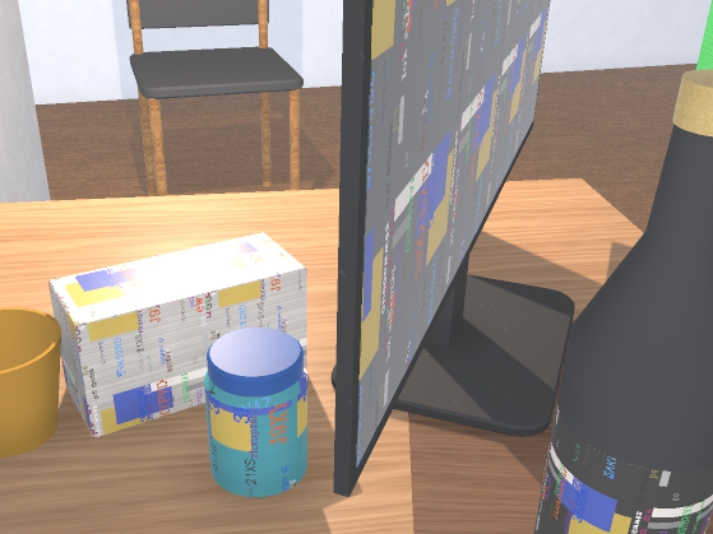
Quick one: depth of the cup at [0, 398]? Roughly is fine. Tell me briefly.
=> 521 millimetres, roughly.
Quick one: depth of point [320, 173]? Roughly is fine. Tell me briefly.
=> 2892 millimetres, roughly.
Quick one: depth of point [202, 365]? Roughly is fine. Tell me briefly.
=> 596 millimetres, roughly.
Quick one: depth of point [19, 117]? Roughly is fine. Tell me briefly.
=> 1862 millimetres, roughly.
Quick one: depth of the bottle at [648, 405]? Roughly is fine. Tell me briefly.
=> 325 millimetres, roughly.
Quick one: depth of the box at [167, 324]? Roughly is fine. Tell me briefly.
=> 566 millimetres, roughly.
